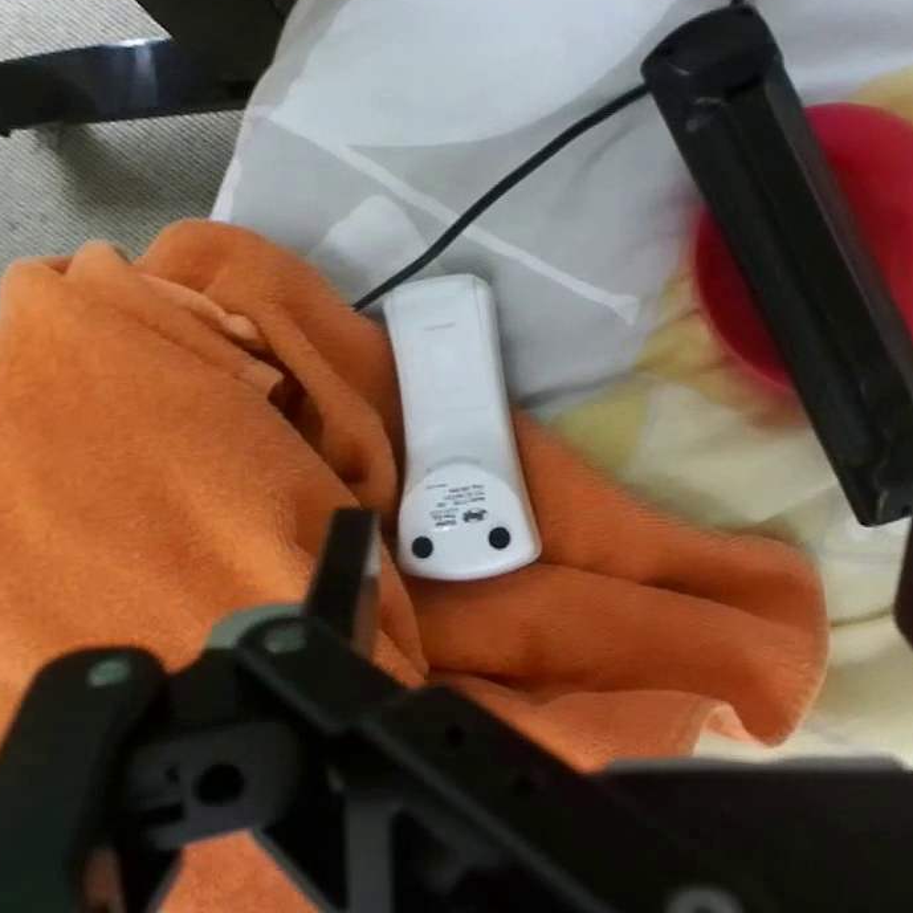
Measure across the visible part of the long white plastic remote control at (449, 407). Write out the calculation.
True size ≈ 13.0 cm
Edge pixels: (432, 279), (472, 578)
Size in pixels = √((472 - 432)² + (578 - 279)²) = 302 px
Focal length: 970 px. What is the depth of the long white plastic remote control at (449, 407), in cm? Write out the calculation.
Distance from the camera = focal length · true size / size in pixels = 970 · 13.0 / 302 = 41.8 cm
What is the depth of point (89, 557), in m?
0.38
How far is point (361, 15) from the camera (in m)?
0.43
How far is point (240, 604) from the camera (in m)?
0.38
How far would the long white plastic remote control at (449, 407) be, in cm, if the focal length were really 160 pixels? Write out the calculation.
Distance from the camera = focal length · true size / size in pixels = 160 · 13.0 / 302 = 6.9 cm
